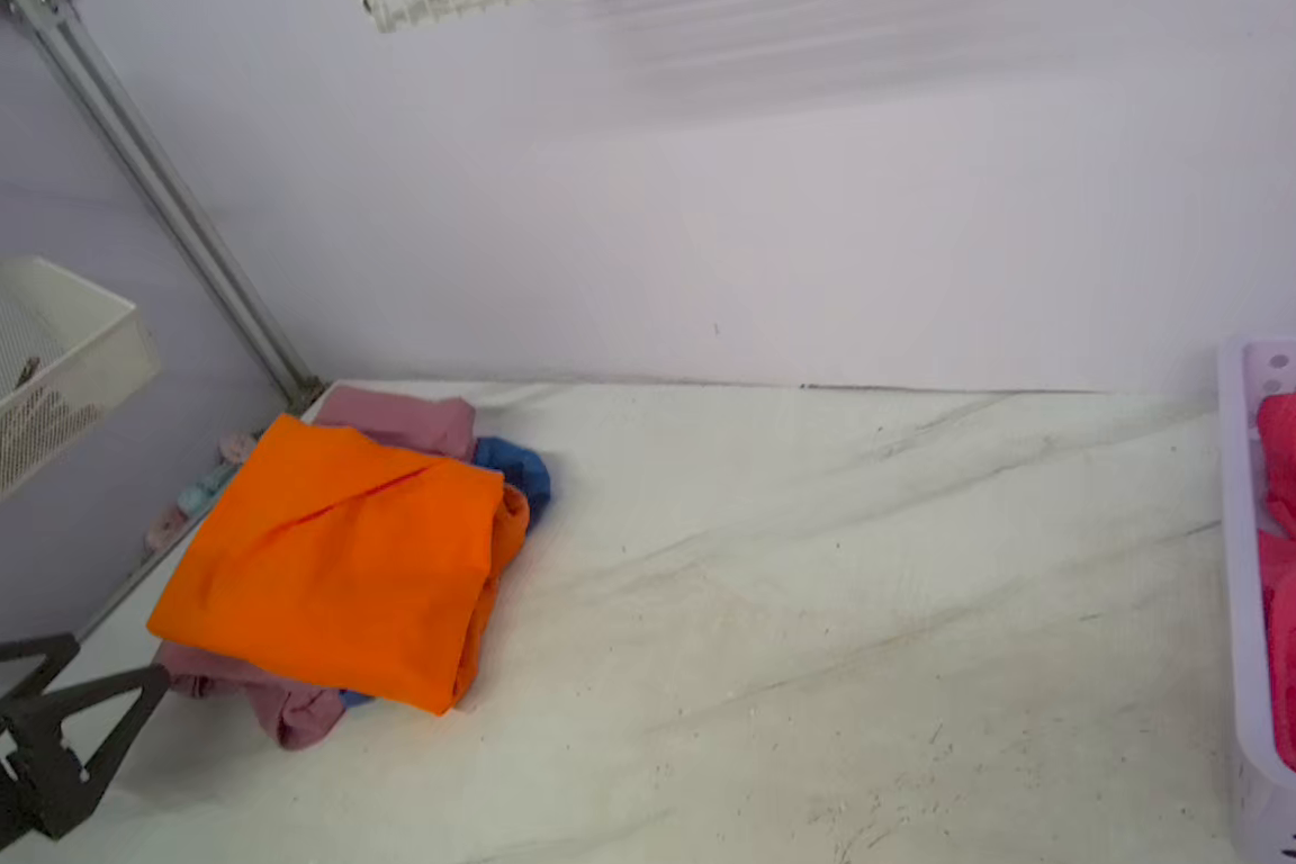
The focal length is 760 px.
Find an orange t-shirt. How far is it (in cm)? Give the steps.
Location: (352, 548)
Endpoints: (306, 682), (376, 443)
Size in the image = √((376 - 306)² + (682 - 443)²) = 249 px
Physical size ≈ 15.7 cm
Depth = focal length × physical size / size in the image = 760 × 15.7 / 249 = 47.9 cm
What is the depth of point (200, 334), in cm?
77.8
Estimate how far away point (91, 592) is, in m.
0.703
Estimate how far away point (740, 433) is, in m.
0.593
